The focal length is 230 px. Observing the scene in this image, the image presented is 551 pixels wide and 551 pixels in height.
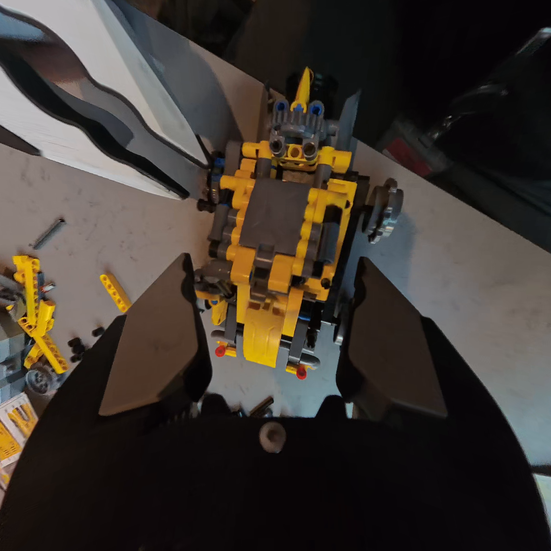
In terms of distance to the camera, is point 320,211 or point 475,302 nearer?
point 320,211

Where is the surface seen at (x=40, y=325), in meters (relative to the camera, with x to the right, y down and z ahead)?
(-0.244, 0.052, 0.240)

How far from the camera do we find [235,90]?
16.9 cm

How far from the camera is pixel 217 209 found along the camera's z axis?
4.31 inches

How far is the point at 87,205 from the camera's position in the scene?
210 millimetres

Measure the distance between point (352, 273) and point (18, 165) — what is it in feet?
1.039

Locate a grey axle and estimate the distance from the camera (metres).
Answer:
(47, 234), 0.220 metres

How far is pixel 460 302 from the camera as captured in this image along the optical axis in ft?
0.560

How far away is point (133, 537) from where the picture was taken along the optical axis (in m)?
0.038

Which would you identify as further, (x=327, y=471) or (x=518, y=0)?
(x=518, y=0)

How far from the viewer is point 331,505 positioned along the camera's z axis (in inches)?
1.61

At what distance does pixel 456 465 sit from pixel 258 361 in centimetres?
9.9

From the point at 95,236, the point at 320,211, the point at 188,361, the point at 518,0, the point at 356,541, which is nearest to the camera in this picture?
the point at 356,541

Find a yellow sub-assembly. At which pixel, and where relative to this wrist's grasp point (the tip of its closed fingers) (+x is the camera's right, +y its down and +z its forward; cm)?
[32,320], offset (-25.3, 6.2, 8.9)

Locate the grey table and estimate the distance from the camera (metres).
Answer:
(447, 298), 0.172 metres

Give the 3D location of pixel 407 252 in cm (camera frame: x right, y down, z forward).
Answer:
(9.7, -1.7, 17.0)

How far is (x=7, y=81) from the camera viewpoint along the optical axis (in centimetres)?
9.4

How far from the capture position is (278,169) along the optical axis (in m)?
0.116

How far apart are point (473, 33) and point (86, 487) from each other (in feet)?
0.979

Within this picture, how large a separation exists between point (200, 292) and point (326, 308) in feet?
0.235
